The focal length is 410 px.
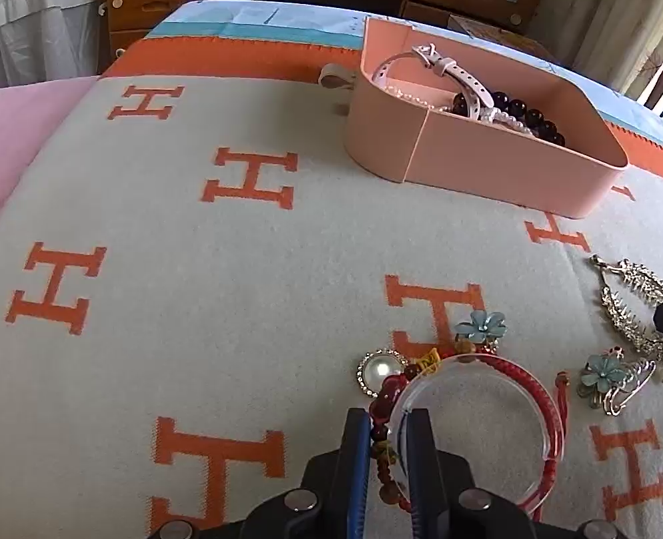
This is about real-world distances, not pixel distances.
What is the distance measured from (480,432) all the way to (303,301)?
0.285 feet

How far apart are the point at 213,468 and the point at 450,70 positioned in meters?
0.21

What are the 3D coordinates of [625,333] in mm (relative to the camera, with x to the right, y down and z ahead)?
(154, 31, 173)

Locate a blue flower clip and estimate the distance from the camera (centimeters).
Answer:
[481,327], 16.5 centimeters

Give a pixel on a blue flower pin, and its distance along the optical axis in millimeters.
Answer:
(601, 373), 152 millimeters

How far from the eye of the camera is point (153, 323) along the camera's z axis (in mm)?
151

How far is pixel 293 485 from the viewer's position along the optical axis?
12.1cm

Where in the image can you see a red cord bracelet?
(554, 417)

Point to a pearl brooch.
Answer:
[381,367]

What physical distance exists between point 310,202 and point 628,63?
0.72 m

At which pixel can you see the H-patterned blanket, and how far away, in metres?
[201,303], 0.159 metres

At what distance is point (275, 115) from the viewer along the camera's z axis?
0.804 ft

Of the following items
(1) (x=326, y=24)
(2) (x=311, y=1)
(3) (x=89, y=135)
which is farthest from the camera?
(2) (x=311, y=1)

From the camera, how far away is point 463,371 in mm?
148

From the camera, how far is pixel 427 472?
0.08 metres

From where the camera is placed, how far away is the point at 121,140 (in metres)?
0.22

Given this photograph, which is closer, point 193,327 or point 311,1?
point 193,327

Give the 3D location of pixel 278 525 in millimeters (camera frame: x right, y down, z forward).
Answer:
(-12, 48, 66)

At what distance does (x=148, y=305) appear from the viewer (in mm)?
156

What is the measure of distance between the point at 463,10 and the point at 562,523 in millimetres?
1122

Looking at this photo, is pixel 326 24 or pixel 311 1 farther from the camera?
pixel 311 1

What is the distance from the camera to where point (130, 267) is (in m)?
0.17
